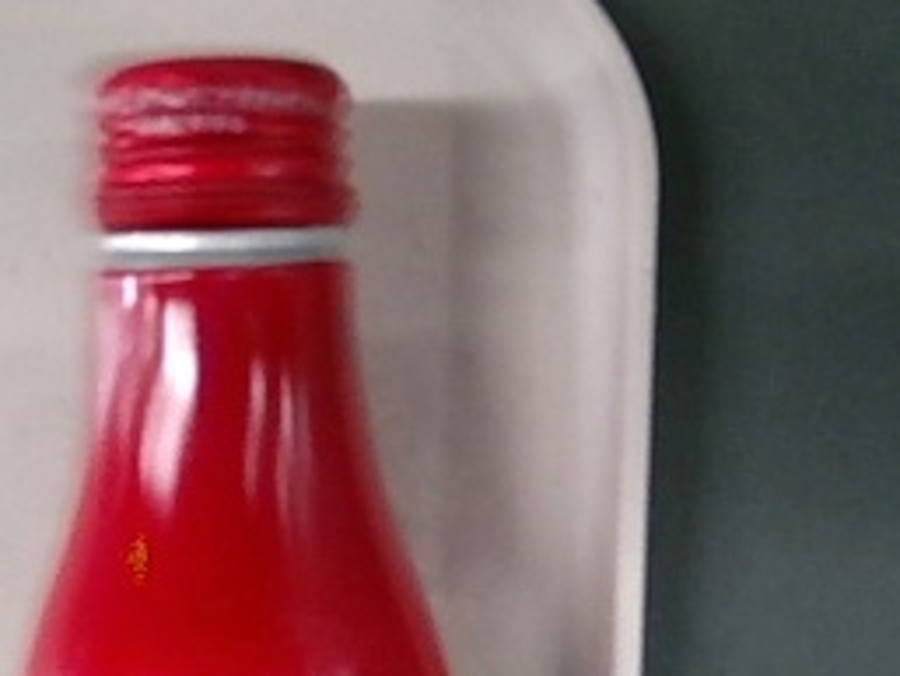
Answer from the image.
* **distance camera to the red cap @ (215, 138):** 13 cm.
